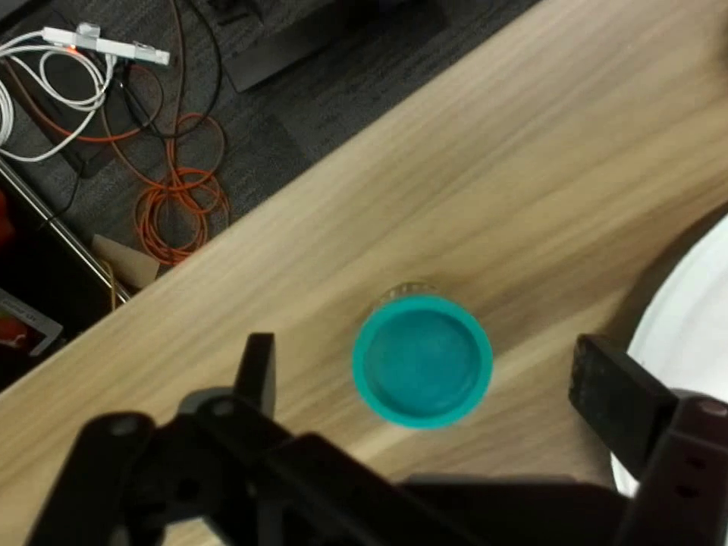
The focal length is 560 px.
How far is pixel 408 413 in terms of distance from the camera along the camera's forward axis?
0.212 m

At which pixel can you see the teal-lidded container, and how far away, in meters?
(424,361), 0.210 meters

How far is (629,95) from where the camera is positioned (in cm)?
23.4

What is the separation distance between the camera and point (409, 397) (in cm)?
21.3

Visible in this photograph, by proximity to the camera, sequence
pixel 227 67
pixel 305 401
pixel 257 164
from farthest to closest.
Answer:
pixel 257 164 → pixel 227 67 → pixel 305 401

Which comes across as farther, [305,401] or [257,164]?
[257,164]

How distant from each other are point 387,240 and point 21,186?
132.0 centimetres

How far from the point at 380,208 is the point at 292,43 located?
1.089 meters

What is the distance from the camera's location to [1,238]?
1171 millimetres

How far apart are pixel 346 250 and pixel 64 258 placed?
4.147ft

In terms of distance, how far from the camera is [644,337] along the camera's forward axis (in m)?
0.232

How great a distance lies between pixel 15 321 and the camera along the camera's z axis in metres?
1.230

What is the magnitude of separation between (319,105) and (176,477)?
1267 millimetres

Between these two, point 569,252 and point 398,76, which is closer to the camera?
point 569,252

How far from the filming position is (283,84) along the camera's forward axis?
1.286 m

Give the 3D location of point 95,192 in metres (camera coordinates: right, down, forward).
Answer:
(-0.682, -0.205, 1.364)

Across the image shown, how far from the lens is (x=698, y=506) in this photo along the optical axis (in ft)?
0.279

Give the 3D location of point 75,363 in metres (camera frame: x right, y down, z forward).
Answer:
(-0.144, 0.045, 0.268)
